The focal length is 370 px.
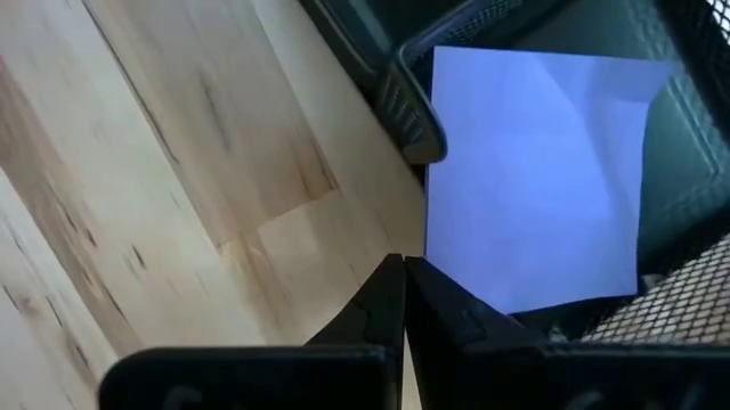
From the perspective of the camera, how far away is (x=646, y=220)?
12.9 centimetres

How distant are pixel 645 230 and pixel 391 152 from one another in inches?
3.71

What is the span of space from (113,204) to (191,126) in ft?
0.11

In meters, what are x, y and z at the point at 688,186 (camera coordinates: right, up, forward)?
(0.111, 0.007, 0.129)

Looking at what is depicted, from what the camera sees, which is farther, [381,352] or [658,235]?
[658,235]

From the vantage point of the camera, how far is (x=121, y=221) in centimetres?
11.3

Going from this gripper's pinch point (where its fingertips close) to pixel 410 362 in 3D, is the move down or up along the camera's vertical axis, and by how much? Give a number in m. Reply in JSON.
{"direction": "down", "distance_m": 0.035}

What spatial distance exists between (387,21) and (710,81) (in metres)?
0.11

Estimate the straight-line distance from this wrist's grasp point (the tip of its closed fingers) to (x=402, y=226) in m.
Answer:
0.02

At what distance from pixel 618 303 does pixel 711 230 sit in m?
0.04

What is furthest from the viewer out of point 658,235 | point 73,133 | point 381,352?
point 658,235

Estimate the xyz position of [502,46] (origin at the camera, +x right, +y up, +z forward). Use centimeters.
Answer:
(4.1, 5.1, 11.7)

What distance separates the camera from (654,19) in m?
0.12

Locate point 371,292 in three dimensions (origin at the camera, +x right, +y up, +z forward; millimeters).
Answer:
(0, -18, 78)

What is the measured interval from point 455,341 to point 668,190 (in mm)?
116

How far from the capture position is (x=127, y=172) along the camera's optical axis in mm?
112

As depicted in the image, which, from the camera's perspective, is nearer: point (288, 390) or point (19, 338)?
point (288, 390)

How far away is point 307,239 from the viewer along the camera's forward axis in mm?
119

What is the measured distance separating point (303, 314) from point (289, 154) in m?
0.05

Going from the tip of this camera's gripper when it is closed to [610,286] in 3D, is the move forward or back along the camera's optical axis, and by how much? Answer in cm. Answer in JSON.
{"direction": "forward", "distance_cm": 2.0}

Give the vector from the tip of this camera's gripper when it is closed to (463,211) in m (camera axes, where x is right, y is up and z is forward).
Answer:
(0.019, 0.016, 0.010)

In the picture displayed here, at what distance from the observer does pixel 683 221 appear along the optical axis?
0.426 feet

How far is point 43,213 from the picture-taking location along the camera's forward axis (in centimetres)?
11.1

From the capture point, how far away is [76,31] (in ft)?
0.35

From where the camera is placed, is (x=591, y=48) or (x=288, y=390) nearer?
(x=288, y=390)

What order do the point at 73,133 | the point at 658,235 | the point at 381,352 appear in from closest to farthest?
the point at 381,352, the point at 73,133, the point at 658,235

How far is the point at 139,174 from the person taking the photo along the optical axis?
0.11 m
